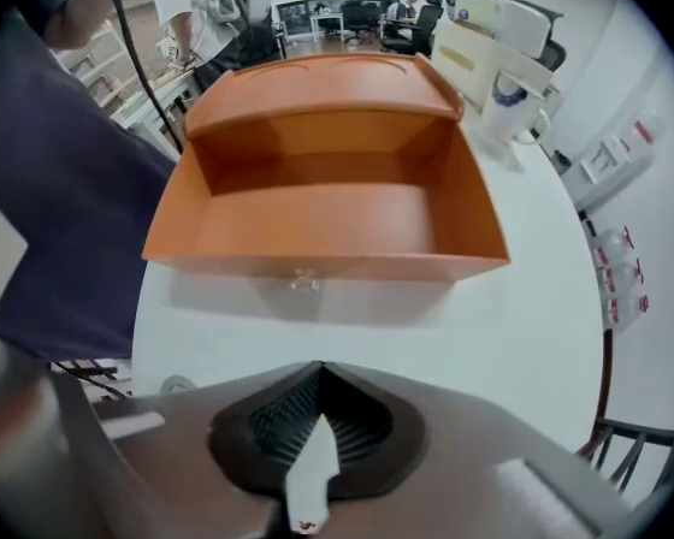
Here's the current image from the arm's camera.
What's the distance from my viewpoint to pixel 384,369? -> 11.6 cm
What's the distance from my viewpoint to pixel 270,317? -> 13.2 cm
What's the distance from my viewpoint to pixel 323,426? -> 10.5 cm
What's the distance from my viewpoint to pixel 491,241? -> 9.2 cm
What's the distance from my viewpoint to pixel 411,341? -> 12.1 cm
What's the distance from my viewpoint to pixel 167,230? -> 11.4 cm
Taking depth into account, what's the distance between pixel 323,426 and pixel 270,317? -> 9.2 cm
